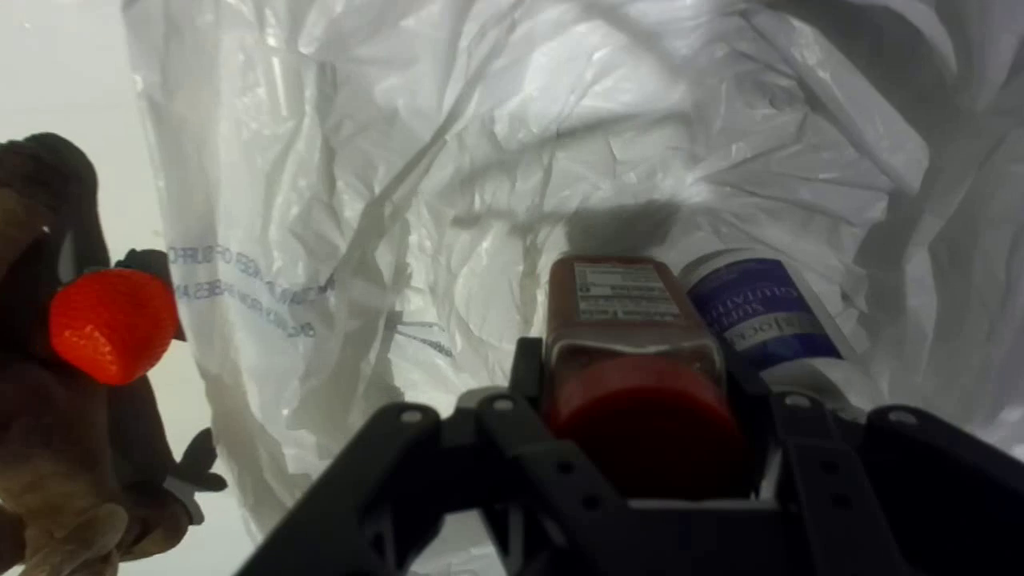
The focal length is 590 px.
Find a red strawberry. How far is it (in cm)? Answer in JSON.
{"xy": [112, 309], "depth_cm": 22.7}
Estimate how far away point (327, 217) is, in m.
0.174
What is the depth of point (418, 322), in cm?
23.5
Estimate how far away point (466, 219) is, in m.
0.204
